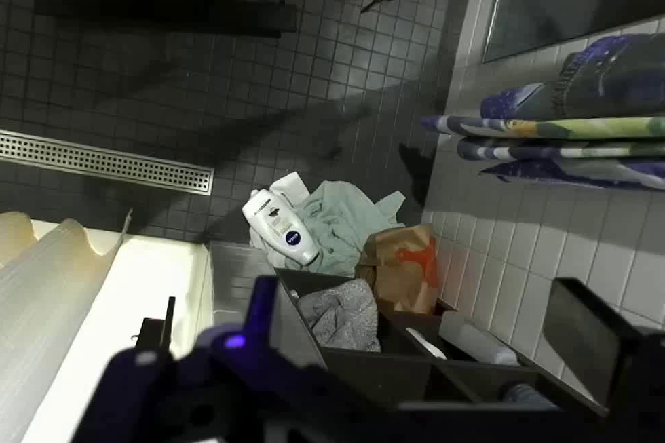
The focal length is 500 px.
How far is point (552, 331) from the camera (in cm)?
15.9
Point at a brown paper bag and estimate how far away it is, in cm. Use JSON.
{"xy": [396, 266], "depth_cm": 120.1}
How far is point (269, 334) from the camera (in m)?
0.125
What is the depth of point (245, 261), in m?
1.293
